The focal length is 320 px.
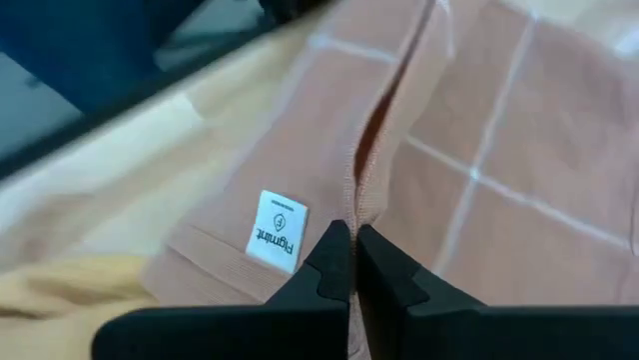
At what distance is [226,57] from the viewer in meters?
0.257

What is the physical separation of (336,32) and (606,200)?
0.262 metres

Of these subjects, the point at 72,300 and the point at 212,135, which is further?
the point at 212,135

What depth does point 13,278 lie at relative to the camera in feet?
0.580

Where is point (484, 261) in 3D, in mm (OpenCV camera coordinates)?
(120, 59, 235)

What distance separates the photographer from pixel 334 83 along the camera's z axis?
0.250m

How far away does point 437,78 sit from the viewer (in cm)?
27.4

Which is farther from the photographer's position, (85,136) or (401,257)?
(85,136)

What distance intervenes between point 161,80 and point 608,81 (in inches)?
15.37

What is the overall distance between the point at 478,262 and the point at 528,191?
75mm

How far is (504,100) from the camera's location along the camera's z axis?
0.910 feet

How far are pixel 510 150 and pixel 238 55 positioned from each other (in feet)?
0.773

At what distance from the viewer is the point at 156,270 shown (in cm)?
20.0

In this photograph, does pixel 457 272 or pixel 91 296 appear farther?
pixel 457 272

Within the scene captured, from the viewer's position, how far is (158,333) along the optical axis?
35 millimetres

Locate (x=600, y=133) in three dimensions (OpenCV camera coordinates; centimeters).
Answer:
(24.5, -4.2, 28.0)

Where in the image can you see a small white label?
(275, 230)

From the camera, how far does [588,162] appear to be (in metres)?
0.270
